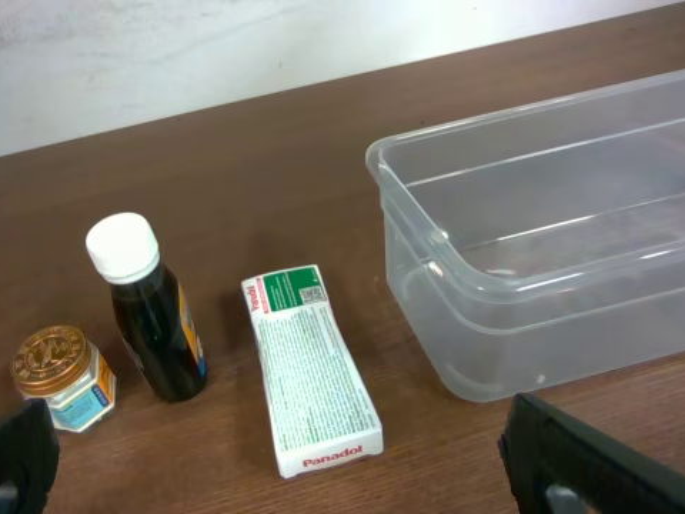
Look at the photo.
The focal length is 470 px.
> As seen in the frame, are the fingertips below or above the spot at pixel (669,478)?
above
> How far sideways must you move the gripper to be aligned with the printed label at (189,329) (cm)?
5 centimetres to the left
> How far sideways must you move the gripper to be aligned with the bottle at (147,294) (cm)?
6 centimetres to the left
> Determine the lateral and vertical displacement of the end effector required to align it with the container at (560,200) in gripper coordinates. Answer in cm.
20 centimetres to the right, 3 centimetres down
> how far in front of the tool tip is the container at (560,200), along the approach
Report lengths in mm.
about 239 millimetres
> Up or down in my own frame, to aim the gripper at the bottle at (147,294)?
down
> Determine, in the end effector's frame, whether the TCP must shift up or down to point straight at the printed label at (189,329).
down
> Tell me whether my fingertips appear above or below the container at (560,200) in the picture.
below
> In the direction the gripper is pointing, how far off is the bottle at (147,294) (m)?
about 0.12 metres
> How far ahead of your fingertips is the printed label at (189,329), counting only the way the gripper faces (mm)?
about 138 millimetres
